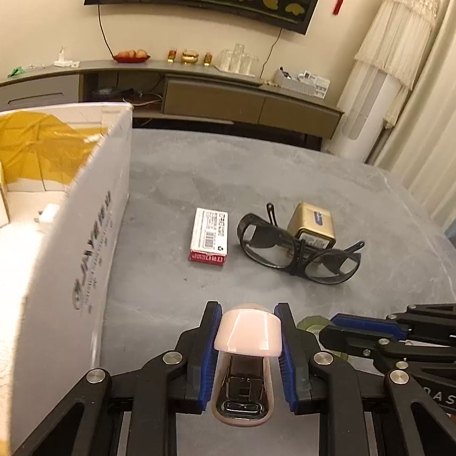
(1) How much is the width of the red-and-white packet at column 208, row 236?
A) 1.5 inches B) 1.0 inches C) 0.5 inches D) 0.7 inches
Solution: A)
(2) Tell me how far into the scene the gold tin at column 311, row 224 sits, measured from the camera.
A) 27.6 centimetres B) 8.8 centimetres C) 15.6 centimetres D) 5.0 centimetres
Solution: A)
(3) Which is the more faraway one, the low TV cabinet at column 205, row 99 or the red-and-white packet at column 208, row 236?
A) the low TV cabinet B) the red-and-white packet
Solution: A)
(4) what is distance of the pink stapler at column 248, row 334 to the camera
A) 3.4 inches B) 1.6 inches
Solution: A)
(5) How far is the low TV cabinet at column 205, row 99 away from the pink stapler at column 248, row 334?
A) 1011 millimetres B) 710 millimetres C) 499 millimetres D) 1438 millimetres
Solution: D)
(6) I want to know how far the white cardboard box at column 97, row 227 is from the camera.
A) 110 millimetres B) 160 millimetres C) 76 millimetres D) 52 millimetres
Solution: B)
